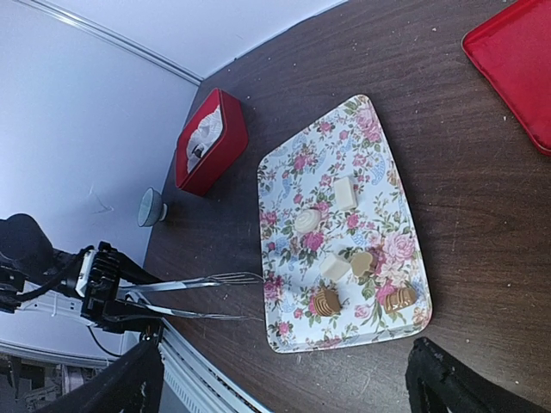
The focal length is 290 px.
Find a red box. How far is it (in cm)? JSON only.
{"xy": [195, 181], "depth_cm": 58.4}
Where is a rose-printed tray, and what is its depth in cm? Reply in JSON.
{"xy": [345, 144], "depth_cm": 36.7}
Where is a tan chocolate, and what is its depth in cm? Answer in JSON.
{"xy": [405, 297], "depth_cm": 23.9}
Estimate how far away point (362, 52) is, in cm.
39.6
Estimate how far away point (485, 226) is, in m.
0.218
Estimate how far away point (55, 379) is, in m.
0.634
